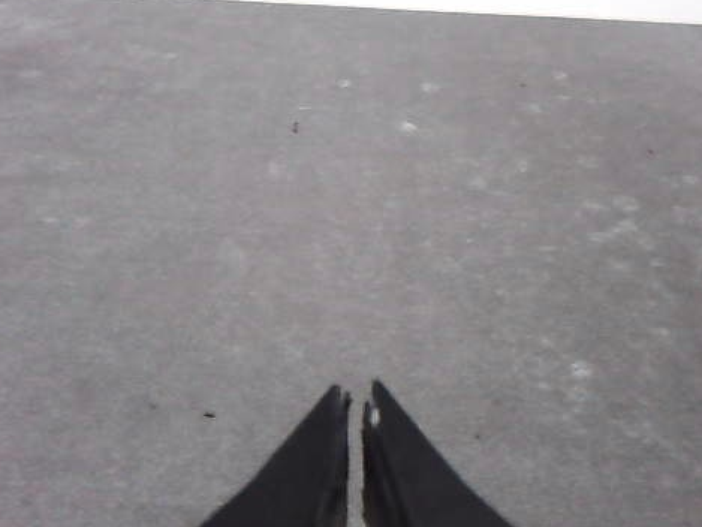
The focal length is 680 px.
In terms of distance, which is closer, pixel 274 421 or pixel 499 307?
pixel 274 421

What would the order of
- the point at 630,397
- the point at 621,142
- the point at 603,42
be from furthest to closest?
the point at 603,42
the point at 621,142
the point at 630,397

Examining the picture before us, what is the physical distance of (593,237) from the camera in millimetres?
370

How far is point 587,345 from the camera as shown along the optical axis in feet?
0.988

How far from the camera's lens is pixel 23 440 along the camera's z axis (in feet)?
0.813

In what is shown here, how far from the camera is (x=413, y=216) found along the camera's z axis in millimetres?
380

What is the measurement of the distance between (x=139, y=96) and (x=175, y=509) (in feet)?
1.128

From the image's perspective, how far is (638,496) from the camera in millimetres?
240

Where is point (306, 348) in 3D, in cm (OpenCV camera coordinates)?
(-1.9, 3.6, 29.2)

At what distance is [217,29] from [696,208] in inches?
17.03

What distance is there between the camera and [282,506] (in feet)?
0.276

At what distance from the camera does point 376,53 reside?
1.928 ft

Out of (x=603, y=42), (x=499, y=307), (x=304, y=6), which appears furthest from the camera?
(x=304, y=6)

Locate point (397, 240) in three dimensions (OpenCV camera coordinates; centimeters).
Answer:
(2.5, -1.2, 35.9)

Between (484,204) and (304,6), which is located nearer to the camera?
(484,204)

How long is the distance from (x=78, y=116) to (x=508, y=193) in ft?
0.950

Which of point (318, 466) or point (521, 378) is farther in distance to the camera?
point (521, 378)

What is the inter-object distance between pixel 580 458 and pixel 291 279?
0.151 m

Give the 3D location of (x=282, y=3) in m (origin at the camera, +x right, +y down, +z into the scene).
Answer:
(-0.070, -0.264, 0.684)

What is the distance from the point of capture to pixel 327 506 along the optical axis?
0.086 m

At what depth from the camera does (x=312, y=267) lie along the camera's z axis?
1.107ft

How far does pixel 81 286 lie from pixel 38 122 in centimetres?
18.6

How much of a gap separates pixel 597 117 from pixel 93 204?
13.88 inches
